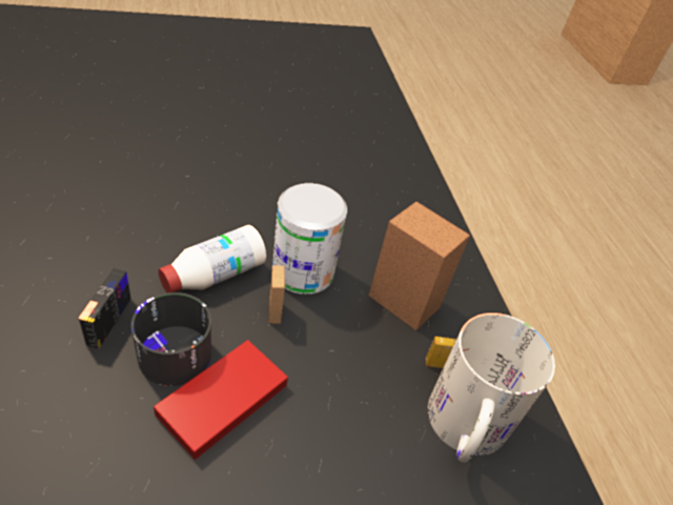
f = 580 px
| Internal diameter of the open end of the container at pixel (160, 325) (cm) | 6.9 |
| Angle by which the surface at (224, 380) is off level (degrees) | 0 |
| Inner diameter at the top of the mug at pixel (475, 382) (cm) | 8.3 |
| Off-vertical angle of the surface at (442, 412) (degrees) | 1 |
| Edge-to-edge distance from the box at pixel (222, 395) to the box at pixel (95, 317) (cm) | 9.7 |
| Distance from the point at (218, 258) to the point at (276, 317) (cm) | 9.0 |
